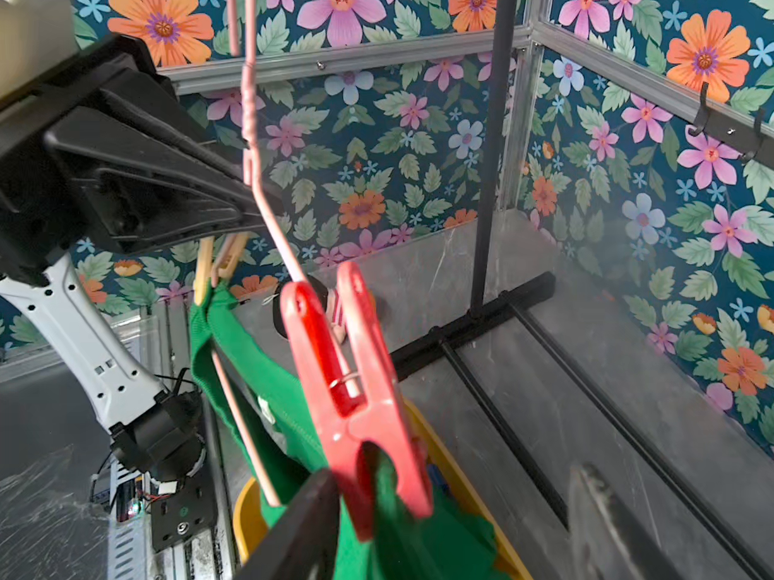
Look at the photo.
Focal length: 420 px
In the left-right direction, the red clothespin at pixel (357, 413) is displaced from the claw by 0.7in to the left.
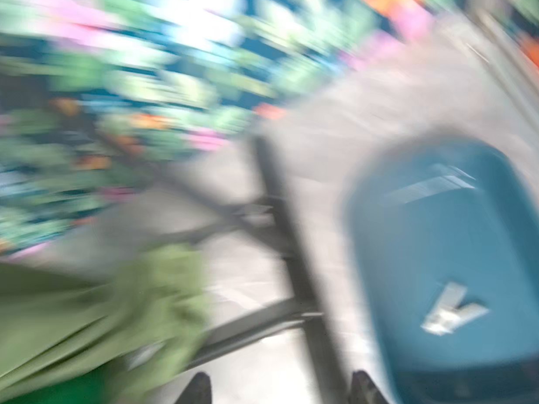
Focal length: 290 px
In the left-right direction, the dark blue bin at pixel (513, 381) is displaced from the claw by 8.7in to the right.
